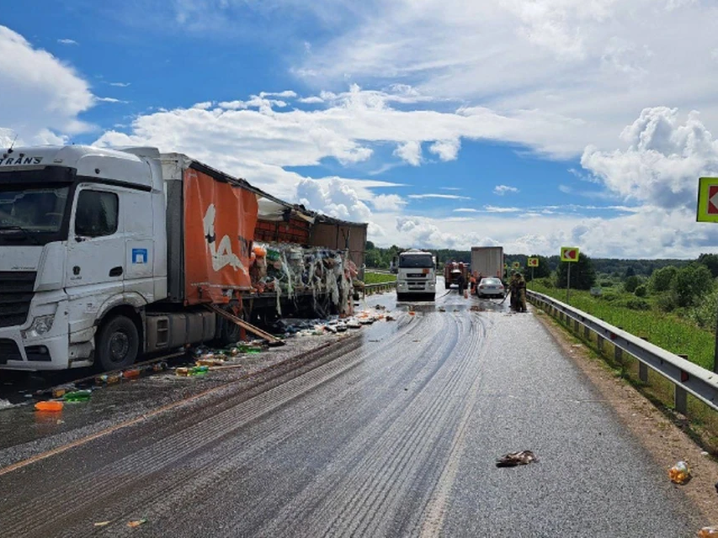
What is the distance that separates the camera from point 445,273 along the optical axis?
52146mm

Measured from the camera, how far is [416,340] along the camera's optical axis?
14924 millimetres

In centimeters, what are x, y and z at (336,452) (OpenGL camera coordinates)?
(-21, -170, -598)

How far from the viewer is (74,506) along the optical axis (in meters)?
4.59

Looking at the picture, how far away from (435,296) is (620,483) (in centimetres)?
3341

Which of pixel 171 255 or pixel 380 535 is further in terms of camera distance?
pixel 171 255

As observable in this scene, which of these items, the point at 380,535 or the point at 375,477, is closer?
the point at 380,535

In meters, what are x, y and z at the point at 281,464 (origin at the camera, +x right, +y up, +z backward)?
(-0.67, -1.69, -5.59)

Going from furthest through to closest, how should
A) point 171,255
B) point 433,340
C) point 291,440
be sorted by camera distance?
1. point 433,340
2. point 171,255
3. point 291,440

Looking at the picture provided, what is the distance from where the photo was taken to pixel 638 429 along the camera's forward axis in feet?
22.9

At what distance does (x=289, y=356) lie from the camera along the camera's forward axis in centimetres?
1230

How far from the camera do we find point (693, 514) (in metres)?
4.58

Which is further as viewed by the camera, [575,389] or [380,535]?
[575,389]

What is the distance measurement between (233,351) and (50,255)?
471 cm

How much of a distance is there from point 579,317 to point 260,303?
7.94 metres

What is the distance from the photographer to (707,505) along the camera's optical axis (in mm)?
4737

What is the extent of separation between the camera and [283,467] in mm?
5503

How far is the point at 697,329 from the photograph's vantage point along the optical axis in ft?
68.9

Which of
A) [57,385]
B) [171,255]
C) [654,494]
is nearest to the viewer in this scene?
[654,494]

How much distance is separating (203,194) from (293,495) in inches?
331

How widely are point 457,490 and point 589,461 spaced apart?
1522mm

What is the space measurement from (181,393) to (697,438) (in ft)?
20.1

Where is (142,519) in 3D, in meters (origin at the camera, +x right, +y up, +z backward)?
(-1.46, -1.70, -4.36)
